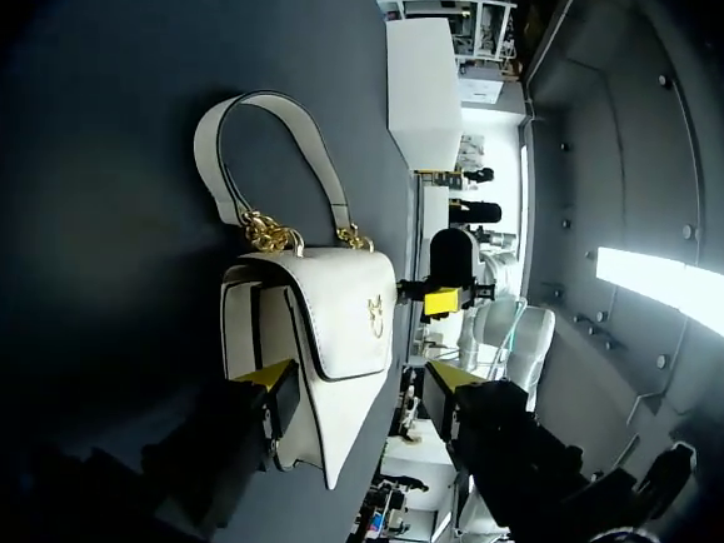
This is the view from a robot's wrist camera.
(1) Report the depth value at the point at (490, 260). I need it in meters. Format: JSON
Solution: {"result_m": 0.427}
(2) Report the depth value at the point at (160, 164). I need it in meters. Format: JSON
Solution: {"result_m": 0.081}
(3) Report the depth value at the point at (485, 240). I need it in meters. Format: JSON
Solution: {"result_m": 1.654}
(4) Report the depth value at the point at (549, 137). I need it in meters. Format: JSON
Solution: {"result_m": 3.671}
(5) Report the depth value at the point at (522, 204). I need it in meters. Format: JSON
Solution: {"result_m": 4.641}
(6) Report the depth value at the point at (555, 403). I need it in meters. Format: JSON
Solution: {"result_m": 3.283}
